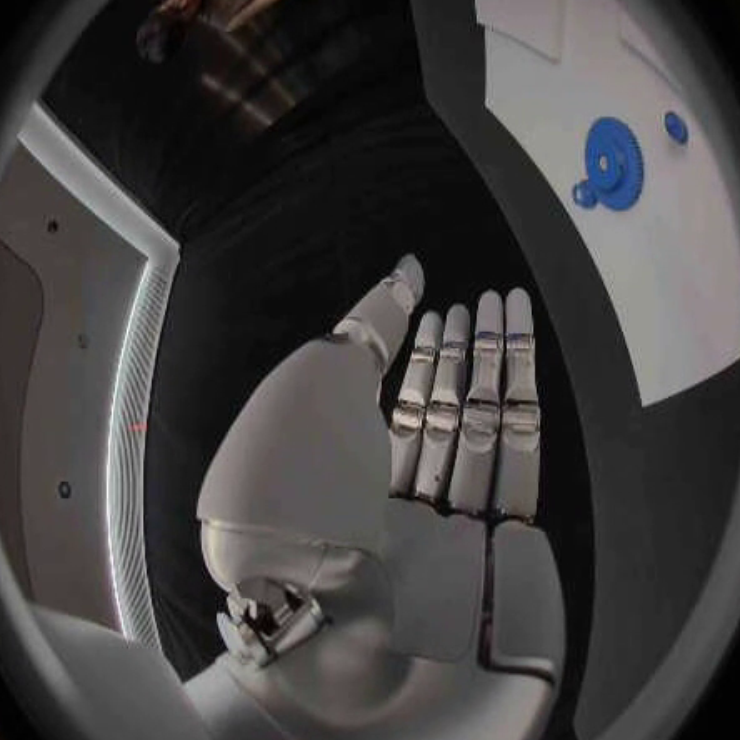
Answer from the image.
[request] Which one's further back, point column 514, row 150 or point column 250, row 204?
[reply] point column 250, row 204
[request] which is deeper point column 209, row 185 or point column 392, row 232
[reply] point column 209, row 185
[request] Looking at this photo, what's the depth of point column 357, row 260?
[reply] 0.663m
